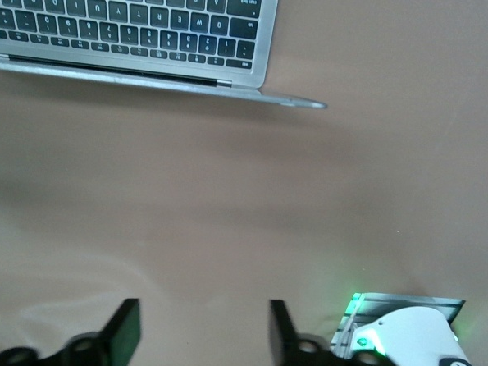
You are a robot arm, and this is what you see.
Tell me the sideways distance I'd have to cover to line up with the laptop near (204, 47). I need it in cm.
left 1.0 cm
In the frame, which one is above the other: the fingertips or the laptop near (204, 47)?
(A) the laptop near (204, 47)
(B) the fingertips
A
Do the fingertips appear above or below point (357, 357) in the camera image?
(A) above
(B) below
A
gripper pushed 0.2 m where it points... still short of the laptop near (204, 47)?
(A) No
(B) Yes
A
